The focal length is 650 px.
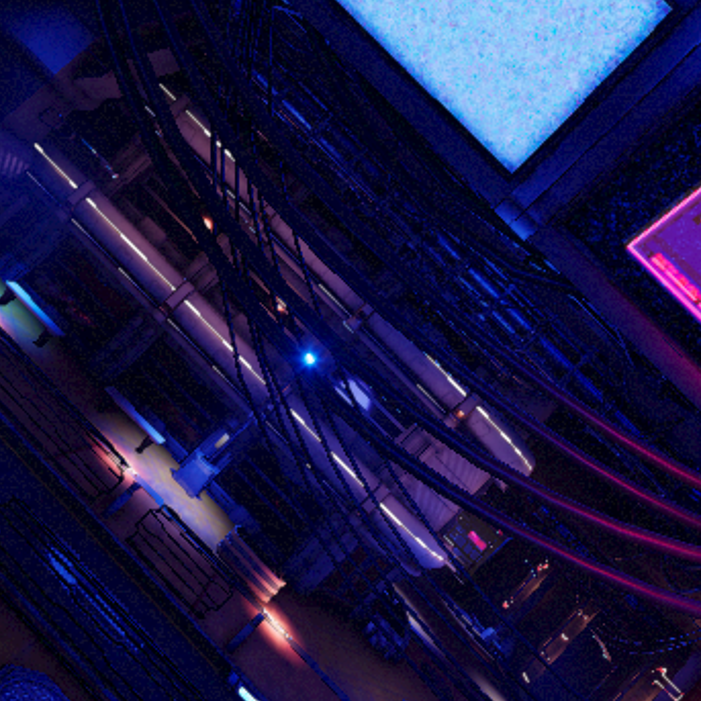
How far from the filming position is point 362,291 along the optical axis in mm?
4736

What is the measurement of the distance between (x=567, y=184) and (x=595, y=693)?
39.7m

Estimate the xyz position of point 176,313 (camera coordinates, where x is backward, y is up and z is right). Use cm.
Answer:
(-2310, 140, -607)

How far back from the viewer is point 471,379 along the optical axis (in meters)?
4.72

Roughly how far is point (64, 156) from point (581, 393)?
19.3 m

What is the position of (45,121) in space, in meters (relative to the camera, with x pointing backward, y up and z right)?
(-21.64, 7.75, -10.18)

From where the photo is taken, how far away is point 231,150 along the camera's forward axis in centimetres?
476

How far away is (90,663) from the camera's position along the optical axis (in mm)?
11336

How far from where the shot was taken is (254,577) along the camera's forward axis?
2019 cm

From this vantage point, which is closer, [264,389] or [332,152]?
[332,152]

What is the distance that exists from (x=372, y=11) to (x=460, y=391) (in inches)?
764

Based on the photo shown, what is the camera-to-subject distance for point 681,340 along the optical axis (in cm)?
433

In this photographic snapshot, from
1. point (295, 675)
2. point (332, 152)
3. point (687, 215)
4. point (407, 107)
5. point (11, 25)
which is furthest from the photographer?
point (11, 25)

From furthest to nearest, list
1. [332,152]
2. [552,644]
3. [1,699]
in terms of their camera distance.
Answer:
[552,644]
[332,152]
[1,699]

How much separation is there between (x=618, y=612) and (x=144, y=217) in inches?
1237

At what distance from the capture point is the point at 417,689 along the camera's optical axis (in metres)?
26.2

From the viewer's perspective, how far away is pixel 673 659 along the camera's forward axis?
33.0 metres

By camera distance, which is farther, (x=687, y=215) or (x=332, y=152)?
(x=332, y=152)

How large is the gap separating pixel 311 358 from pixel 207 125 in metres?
9.33

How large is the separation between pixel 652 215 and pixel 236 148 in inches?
115

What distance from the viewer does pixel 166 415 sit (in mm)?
24189

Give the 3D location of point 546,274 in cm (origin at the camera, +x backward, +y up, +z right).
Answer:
(-537, 65, 164)

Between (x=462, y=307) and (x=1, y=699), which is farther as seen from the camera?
(x=462, y=307)
